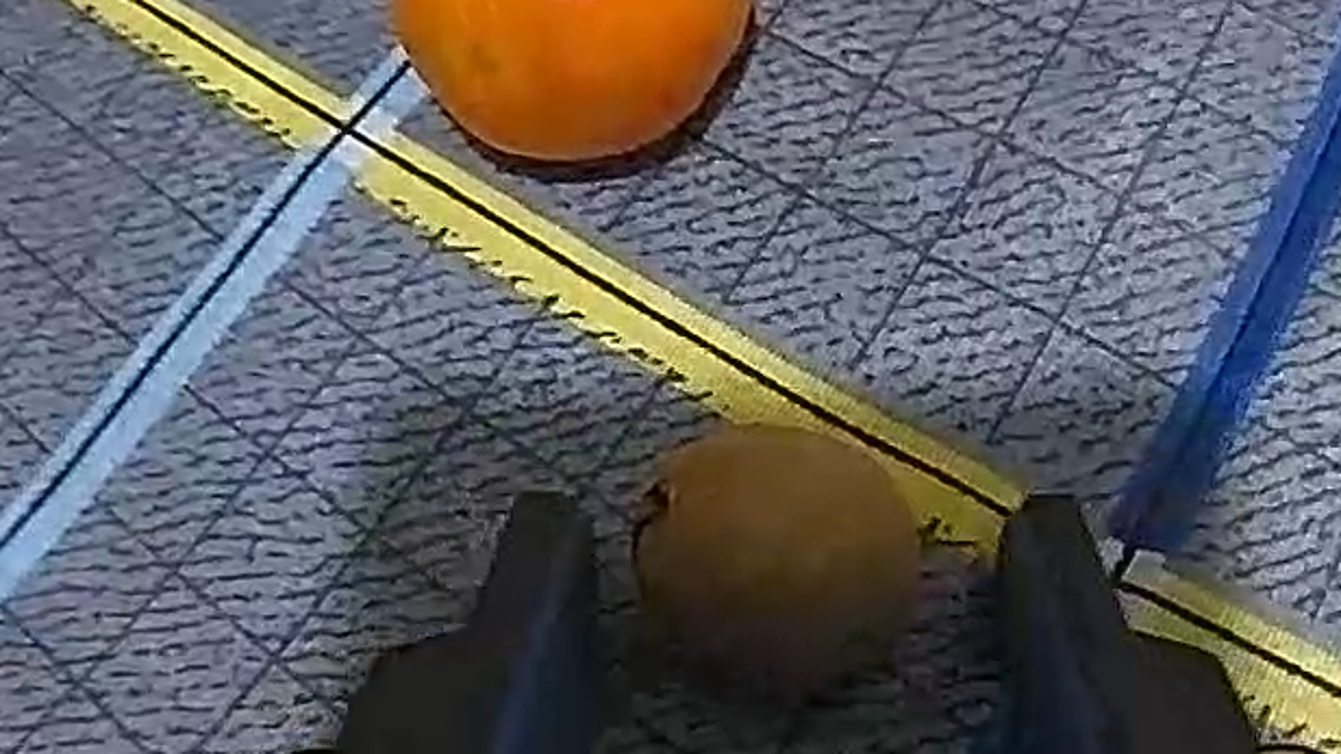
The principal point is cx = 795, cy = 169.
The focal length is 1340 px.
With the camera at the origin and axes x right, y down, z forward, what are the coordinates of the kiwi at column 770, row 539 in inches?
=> (-0.1, 1.1, 4.2)
